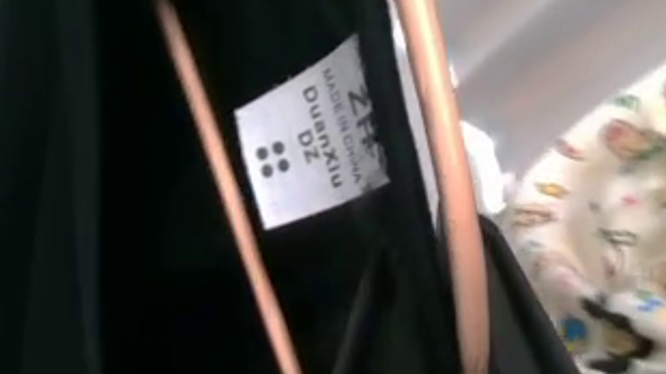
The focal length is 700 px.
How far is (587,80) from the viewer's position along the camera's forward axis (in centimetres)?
129.5

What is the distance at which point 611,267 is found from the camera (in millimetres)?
423

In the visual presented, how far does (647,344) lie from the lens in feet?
1.210

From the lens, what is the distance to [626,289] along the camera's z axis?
399mm

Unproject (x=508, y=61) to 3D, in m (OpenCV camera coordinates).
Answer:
(0.363, -0.259, 1.444)

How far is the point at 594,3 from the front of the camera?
1.240 meters

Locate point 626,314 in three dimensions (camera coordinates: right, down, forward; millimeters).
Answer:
(166, 72, 379)

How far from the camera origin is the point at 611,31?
4.025 ft

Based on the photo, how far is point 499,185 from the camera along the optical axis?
4.940ft

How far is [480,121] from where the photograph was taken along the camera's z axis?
61.15 inches

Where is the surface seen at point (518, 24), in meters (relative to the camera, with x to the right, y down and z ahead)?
(0.371, -0.323, 1.395)

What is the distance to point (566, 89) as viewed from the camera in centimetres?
133.8
